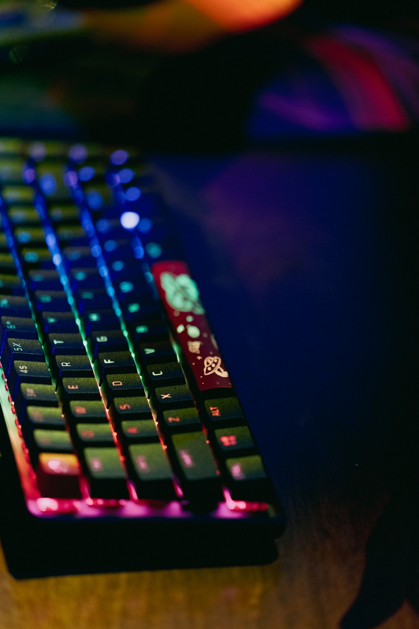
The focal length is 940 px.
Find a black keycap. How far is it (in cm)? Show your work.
Position in the image: (195, 466)
Endpoints: (182, 432), (210, 500)
Span in the image = √((210 − 182)² + (500 − 432)²) = 74 px
Physical span ≈ 2.8 cm
Depth = focal length × physical span ÷ span in the image = 940 × 2.8 ÷ 74 = 35.6 cm
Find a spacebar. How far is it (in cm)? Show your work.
Position in the image: (190, 326)
Endpoints: (164, 261), (219, 392)
Span in the image = √((219 − 164)² + (392 − 261)²) = 142 px
Physical span ≈ 6.4 cm
Depth = focal length × physical span ÷ span in the image = 940 × 6.4 ÷ 142 = 42.4 cm
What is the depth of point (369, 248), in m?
0.519
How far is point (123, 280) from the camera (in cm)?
43.6
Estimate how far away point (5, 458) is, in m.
0.373
